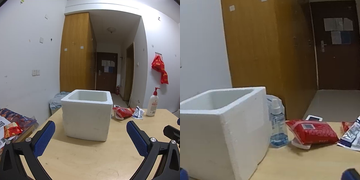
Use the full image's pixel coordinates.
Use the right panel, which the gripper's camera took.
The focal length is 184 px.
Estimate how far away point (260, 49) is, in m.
1.721
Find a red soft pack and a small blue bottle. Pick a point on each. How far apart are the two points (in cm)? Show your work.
Red soft pack: pixel (311, 132), depth: about 42.2 cm
Small blue bottle: pixel (277, 122), depth: about 46.0 cm
Offset in the image plane: about 8.2 cm
Depth offset = 46.0 - 42.2 = 3.8 cm
Total distance = sqrt(offset in the image plane^2 + depth offset^2) = sqrt(8.2^2 + 3.8^2) = 9.0 cm
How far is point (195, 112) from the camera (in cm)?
29.8
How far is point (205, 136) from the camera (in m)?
0.303
